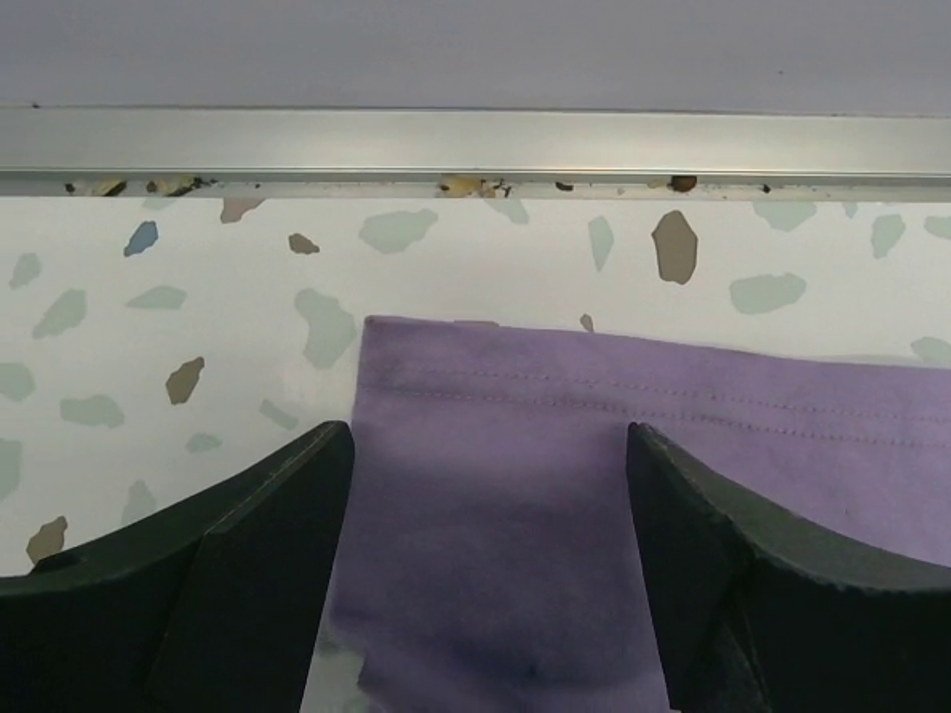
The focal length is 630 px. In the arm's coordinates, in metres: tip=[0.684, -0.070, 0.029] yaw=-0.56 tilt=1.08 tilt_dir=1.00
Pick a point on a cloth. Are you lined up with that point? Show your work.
Cloth: pixel (488, 592)
Where the gripper would land if it went straight down: (488, 439)
Error right in the picture ≈ 0.000 m
Error up in the picture ≈ -0.036 m
Picture right, in the arm's axes = (cos(yaw), sin(yaw)) = (cos(-0.56), sin(-0.56)) = (0.847, -0.531)
Picture up, in the arm's axes = (-sin(yaw), cos(yaw)) = (0.531, 0.847)
Move = error right × picture right + error up × picture up = 0.000 × (0.847, -0.531) + (-0.036) × (0.531, 0.847) = (-0.019, -0.030) m
New position = tip + move = (0.684, -0.070) + (-0.019, -0.030) = (0.665, -0.100) m
Distance to move = √((-0.019)² + (-0.030)²) = 0.036 m
Lined up (within 0.02 m)? 0.036 ≥ 0.02, so no
